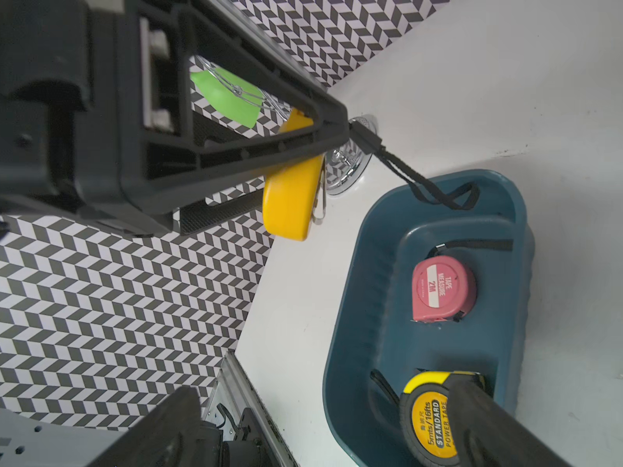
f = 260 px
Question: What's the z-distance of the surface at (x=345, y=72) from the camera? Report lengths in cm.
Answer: Estimated at 63.5 cm.

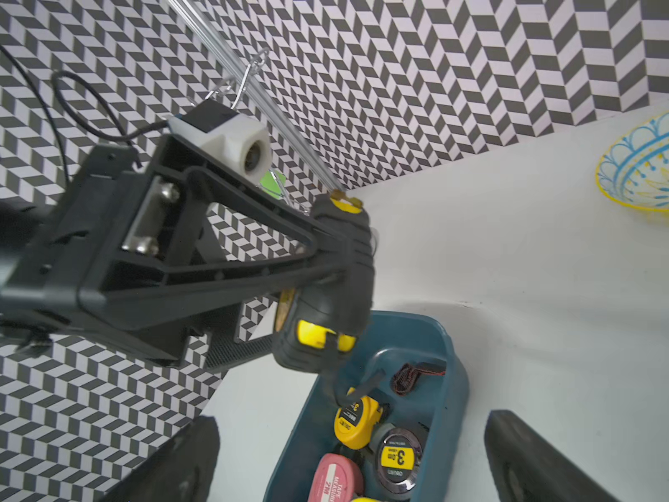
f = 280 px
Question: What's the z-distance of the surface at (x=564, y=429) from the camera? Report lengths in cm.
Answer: Estimated at 21.0 cm.

